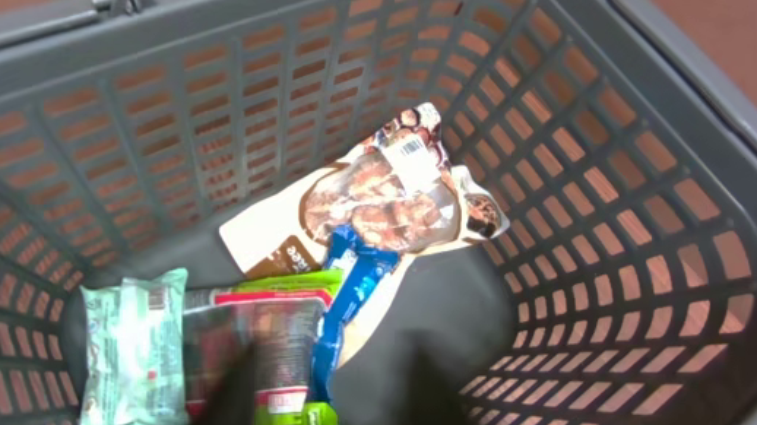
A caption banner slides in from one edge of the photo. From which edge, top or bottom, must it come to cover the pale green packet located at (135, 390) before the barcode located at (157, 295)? Bottom
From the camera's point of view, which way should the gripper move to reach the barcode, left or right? Left
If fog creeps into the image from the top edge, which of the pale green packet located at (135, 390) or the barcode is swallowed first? The barcode
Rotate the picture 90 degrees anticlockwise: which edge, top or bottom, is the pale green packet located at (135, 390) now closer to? Bottom
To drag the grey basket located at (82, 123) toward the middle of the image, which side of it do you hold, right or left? Right
